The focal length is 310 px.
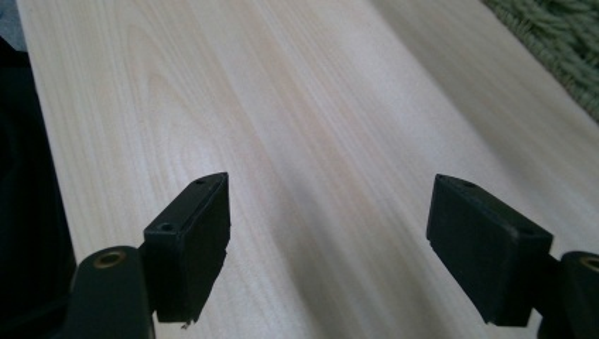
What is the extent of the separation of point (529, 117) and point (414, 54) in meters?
0.057

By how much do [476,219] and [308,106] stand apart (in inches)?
3.73

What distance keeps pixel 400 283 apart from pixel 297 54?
0.391 ft

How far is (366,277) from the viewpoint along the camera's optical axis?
0.125 metres

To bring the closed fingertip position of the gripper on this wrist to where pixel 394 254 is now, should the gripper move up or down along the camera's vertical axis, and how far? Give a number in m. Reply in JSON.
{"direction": "down", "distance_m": 0.029}

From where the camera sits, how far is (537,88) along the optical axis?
13.4 centimetres

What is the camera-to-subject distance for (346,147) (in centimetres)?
14.1

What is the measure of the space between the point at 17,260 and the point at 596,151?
12.74 inches

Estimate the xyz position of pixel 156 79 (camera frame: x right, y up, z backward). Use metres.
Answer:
(-0.080, 0.050, -0.171)

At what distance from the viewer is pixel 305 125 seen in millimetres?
148

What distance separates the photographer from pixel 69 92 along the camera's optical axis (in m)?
0.179

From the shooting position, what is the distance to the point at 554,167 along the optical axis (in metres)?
0.124

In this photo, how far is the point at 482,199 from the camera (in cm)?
7.8

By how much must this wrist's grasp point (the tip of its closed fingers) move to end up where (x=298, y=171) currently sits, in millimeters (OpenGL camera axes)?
(-9, 5, -30)

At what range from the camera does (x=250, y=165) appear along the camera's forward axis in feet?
0.482

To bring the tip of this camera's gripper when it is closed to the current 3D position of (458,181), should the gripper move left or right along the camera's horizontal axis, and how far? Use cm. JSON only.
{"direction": "right", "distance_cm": 3.7}

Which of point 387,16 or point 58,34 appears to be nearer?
point 387,16

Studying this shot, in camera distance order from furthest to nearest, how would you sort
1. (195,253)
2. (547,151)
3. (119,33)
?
(119,33), (547,151), (195,253)

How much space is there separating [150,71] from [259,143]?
0.081 meters

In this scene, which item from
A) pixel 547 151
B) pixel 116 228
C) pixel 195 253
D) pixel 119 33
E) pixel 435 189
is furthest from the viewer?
pixel 119 33

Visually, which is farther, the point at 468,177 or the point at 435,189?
the point at 468,177

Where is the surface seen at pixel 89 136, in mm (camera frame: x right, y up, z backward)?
(-115, 18, -168)

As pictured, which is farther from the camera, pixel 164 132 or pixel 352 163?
pixel 164 132

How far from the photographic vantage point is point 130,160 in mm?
160

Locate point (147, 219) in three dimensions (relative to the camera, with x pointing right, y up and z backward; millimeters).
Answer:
(-74, -25, -149)

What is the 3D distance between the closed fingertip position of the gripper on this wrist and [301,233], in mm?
32

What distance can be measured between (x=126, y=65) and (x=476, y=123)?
188 mm
